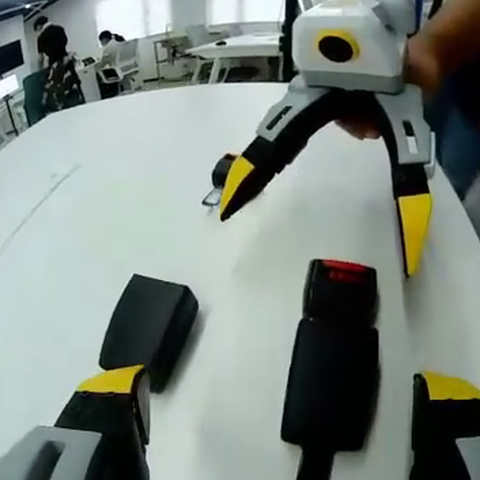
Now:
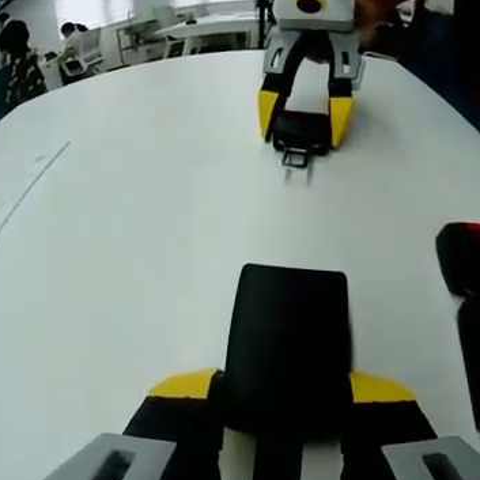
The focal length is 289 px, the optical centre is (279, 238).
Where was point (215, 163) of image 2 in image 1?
[170, 190]
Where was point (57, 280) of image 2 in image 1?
[41, 268]
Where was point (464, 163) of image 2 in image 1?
hidden
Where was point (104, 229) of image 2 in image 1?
[79, 235]
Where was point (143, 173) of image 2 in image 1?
[118, 194]
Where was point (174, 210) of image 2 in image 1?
[127, 226]
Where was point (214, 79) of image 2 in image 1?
[207, 108]
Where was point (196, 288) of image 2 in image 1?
[119, 285]
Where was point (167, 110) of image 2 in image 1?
[157, 138]
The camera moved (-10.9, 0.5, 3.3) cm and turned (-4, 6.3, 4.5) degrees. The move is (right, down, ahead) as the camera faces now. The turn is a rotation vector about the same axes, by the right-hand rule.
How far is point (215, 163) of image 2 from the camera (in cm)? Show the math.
Same point in image 1: (170, 190)
Lens distortion: too large to triangulate
Estimated depth ≈ 27.5 cm
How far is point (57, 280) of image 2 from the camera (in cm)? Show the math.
Same point in image 1: (41, 268)
Lens distortion: too large to triangulate
Estimated depth ≈ 17.9 cm
